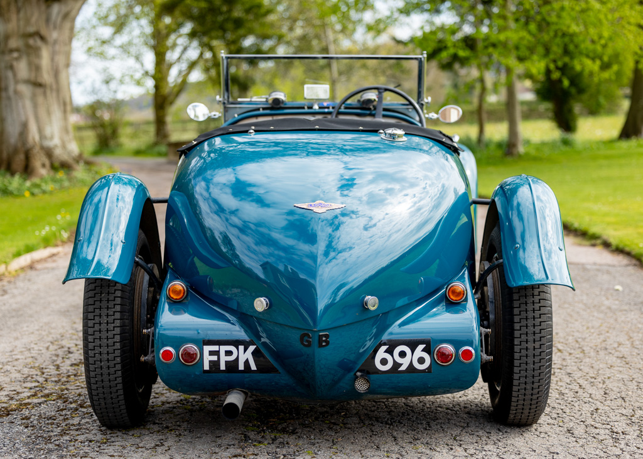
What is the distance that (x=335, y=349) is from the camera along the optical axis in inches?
97.2

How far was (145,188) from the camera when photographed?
10.8 ft

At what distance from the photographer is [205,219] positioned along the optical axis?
2.77 metres

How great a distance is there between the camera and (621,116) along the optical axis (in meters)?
36.5

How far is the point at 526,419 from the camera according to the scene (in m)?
2.76

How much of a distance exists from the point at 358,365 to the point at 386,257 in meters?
0.45

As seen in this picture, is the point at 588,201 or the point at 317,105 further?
the point at 588,201

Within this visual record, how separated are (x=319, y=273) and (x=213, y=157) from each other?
977 mm

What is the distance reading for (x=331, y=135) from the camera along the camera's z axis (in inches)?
131

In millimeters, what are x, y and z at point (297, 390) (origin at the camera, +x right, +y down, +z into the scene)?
(-99, 656, 2551)

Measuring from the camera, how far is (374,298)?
8.23ft

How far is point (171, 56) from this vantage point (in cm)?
2895

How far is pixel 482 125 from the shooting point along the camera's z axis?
925 inches

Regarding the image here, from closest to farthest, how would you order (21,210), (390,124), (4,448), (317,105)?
(4,448)
(390,124)
(317,105)
(21,210)

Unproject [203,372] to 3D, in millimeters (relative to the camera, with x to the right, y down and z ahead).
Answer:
(-479, 579, 2541)

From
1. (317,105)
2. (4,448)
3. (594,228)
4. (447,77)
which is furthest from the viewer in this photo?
(447,77)

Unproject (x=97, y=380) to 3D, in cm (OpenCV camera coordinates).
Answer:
(-96, 65, 267)

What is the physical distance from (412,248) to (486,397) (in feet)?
3.57

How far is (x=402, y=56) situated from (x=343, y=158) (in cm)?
275

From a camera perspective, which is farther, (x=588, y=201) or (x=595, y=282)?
(x=588, y=201)

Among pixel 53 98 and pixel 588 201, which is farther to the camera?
pixel 53 98

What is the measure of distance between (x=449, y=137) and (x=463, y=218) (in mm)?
1078

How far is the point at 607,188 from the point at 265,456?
1122 centimetres
